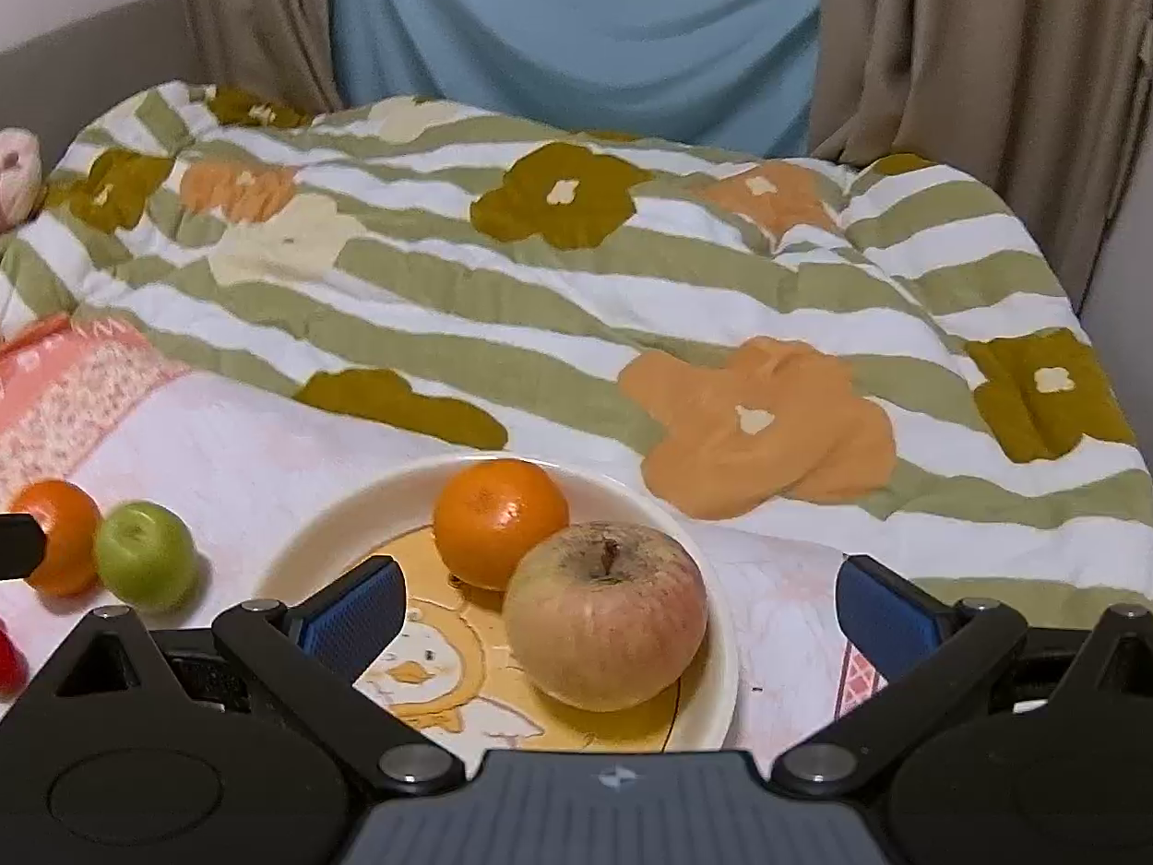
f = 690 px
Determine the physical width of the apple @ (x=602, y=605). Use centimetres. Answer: 7.1 centimetres or so.
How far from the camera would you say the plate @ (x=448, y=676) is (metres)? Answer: Around 0.260 metres.
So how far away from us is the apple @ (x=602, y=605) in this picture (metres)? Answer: I'd estimate 0.221 metres.
